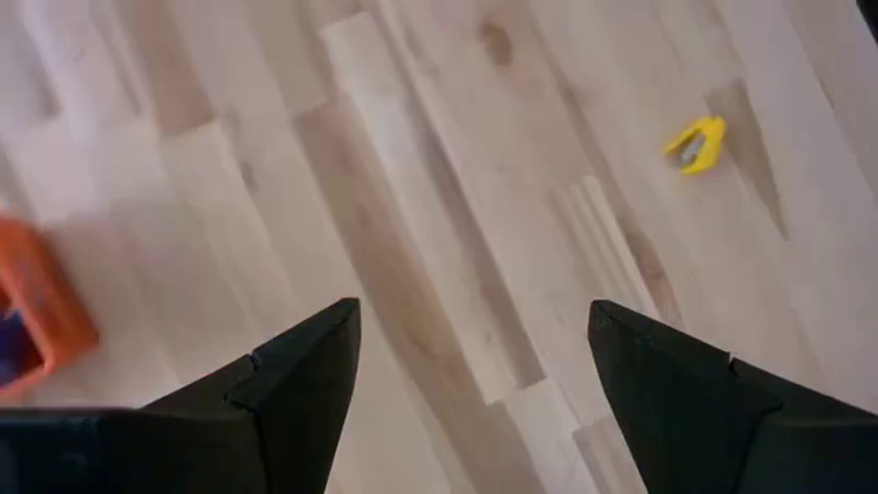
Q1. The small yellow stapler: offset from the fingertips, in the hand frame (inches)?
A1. right by 6.3in, up by 0.8in and forward by 8.2in

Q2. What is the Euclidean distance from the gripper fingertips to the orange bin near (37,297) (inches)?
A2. around 10.7in

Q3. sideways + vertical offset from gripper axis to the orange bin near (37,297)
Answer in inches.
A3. left by 9.3in and down by 2.1in

